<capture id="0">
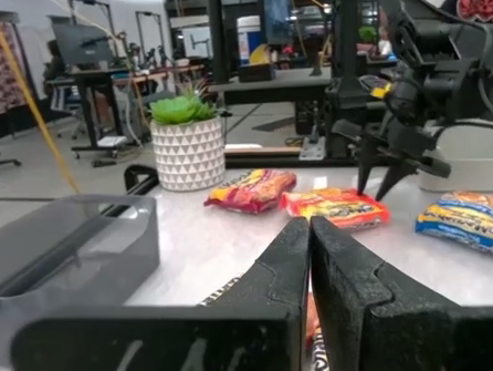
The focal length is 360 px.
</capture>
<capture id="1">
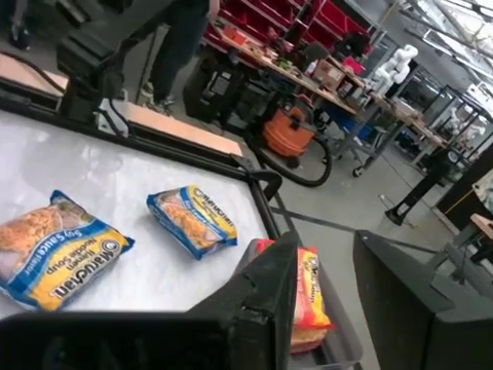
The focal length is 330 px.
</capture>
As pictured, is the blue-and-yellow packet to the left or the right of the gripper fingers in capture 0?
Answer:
right
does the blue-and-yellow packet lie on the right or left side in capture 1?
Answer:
left
